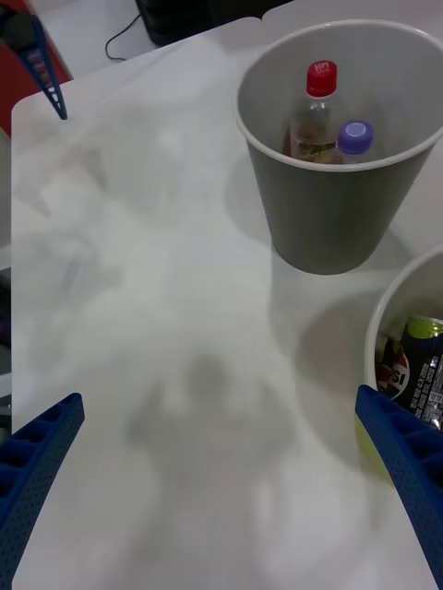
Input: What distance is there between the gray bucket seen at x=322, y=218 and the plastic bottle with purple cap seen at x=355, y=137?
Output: roughly 9.0 centimetres
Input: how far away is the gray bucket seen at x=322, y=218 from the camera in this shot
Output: roughly 36.7 centimetres
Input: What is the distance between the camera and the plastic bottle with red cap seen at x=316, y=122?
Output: roughly 39.6 centimetres
